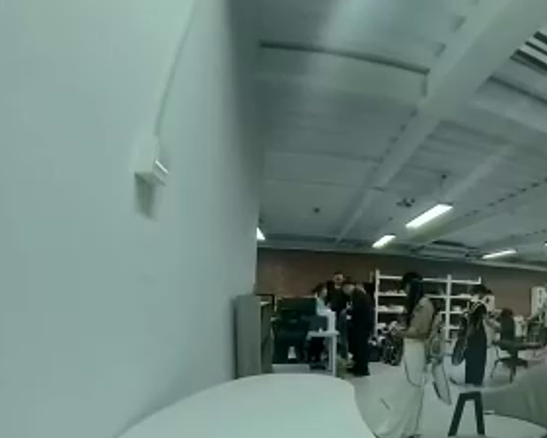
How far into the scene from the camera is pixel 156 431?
0.537 meters

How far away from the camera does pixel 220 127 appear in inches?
54.65

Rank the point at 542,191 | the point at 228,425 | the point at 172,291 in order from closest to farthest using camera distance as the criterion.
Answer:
the point at 228,425 → the point at 172,291 → the point at 542,191

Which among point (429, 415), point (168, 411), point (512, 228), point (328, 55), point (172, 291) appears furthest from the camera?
point (512, 228)

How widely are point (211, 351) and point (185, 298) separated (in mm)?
370

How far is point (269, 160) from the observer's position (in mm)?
3556

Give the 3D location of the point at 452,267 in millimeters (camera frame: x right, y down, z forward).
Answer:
(3103, 729, 4512)

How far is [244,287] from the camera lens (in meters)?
2.075

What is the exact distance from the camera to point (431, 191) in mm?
3721

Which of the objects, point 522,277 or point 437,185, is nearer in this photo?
point 437,185

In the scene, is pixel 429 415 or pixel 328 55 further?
pixel 429 415

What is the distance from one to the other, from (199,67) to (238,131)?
715 millimetres

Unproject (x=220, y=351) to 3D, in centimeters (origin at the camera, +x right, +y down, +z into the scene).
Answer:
(-28.4, 61.3, 138.2)

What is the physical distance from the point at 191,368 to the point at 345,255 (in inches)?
173.77

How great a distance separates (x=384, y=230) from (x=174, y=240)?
13.986 ft

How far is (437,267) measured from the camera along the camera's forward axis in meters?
4.617

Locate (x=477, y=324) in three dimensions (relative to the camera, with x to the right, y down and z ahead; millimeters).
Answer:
(2829, 1379, 3262)

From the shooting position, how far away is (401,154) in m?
2.701

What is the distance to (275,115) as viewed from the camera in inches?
108.19

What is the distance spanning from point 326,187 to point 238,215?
2.434 m

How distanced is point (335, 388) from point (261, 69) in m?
1.894

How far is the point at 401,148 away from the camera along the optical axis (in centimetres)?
267.6
